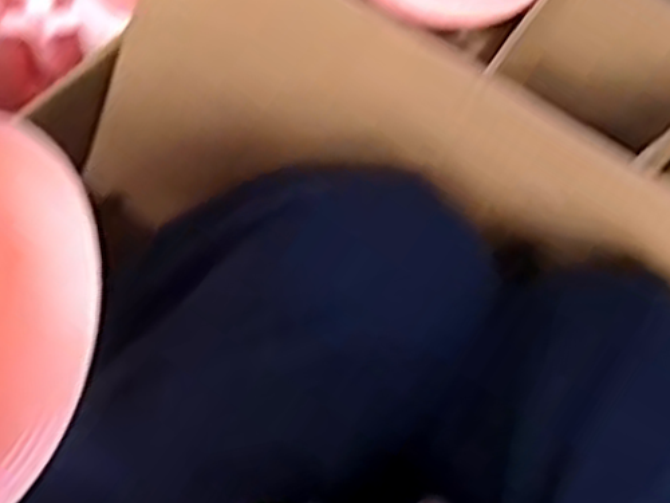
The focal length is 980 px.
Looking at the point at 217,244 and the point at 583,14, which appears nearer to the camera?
the point at 217,244

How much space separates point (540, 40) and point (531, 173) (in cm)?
14.7

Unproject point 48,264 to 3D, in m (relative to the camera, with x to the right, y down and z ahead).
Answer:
(-0.098, 0.004, 0.339)

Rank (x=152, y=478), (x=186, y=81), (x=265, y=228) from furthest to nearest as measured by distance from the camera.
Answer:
1. (x=186, y=81)
2. (x=265, y=228)
3. (x=152, y=478)

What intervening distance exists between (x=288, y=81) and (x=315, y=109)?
2.4 cm

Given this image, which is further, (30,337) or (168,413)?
(168,413)

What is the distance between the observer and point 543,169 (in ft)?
1.78

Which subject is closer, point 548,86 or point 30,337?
point 30,337

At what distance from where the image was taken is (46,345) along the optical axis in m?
0.34

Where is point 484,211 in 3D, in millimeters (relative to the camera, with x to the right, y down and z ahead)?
(85, -23, 558)

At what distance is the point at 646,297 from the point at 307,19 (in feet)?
0.88

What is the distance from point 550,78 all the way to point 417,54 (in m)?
0.12

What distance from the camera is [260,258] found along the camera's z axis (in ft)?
1.54

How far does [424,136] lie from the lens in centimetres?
57.9

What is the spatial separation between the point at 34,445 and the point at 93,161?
0.36 m

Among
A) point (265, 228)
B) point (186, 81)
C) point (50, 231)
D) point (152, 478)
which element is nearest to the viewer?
point (50, 231)

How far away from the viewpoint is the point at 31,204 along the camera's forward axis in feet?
1.08

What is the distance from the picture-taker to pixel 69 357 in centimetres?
34.8

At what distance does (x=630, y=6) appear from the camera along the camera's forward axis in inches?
24.60

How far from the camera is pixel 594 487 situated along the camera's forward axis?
0.39 metres

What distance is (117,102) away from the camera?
646mm

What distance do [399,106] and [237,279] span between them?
0.18 meters

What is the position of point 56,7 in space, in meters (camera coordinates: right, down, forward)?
(-0.234, -0.206, 0.814)
